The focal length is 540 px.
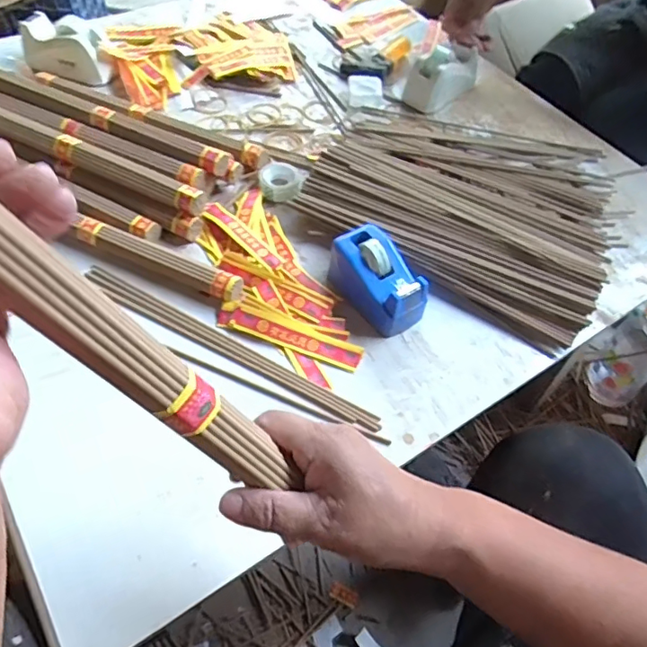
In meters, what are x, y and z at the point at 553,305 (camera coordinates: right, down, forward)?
(0.222, -0.018, 0.517)

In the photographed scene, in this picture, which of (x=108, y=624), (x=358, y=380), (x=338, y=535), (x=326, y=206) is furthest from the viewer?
(x=326, y=206)

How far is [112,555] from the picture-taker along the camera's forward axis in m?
0.384

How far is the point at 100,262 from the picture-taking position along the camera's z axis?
0.536m

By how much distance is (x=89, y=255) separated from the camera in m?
0.535

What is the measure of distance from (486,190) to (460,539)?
458 mm

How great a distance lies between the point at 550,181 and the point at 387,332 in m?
0.306

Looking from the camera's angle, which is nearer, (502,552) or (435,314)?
(502,552)

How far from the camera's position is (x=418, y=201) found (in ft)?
1.889

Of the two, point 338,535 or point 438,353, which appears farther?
point 438,353

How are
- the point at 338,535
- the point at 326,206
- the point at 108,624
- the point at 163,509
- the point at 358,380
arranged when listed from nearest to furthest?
1. the point at 338,535
2. the point at 108,624
3. the point at 163,509
4. the point at 358,380
5. the point at 326,206

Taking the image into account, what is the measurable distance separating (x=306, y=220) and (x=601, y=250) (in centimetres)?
32.7

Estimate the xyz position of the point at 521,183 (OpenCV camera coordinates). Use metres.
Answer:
(0.232, -0.164, 0.630)

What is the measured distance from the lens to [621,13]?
87.7cm

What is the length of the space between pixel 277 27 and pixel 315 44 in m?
0.071

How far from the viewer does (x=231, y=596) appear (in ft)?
2.481

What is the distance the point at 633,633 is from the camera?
257mm

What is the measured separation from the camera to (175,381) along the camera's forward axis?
0.752 feet

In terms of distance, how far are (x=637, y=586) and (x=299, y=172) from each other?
496 mm

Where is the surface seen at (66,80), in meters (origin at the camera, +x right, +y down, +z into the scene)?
(-0.328, -0.310, 0.685)

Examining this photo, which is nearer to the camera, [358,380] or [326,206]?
[358,380]

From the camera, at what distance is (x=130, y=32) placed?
0.780 meters

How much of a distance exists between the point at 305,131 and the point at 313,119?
2.7 centimetres
